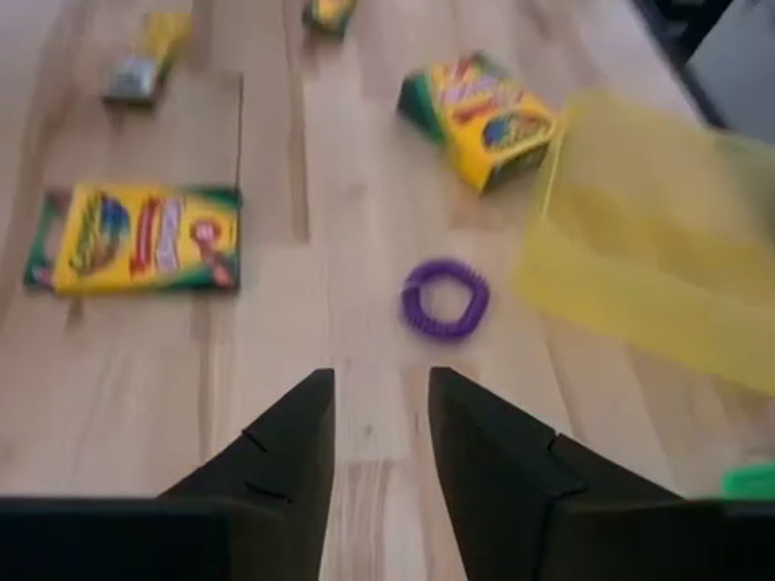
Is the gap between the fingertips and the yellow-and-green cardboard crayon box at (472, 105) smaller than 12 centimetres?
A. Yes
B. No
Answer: B
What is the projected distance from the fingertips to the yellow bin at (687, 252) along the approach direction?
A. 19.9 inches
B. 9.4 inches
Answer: B
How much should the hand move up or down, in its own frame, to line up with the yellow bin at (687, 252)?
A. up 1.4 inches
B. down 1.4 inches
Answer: B
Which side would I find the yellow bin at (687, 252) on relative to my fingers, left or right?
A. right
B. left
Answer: A
